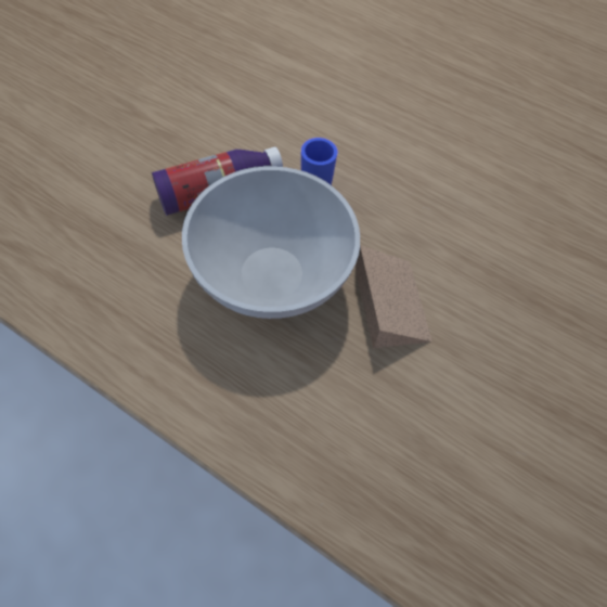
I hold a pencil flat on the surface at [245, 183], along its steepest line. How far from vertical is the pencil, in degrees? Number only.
14
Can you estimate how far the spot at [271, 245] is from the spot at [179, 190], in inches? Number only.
4.5
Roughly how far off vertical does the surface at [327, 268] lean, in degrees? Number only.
42
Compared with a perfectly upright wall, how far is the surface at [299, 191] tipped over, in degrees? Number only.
22
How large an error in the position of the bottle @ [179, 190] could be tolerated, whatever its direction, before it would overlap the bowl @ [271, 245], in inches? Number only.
1.3
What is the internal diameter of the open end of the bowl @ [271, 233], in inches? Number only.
6.3
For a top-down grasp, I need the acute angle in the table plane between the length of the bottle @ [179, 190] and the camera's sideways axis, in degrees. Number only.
23
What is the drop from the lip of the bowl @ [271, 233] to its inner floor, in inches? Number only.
2.8
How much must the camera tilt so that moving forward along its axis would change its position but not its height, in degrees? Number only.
61
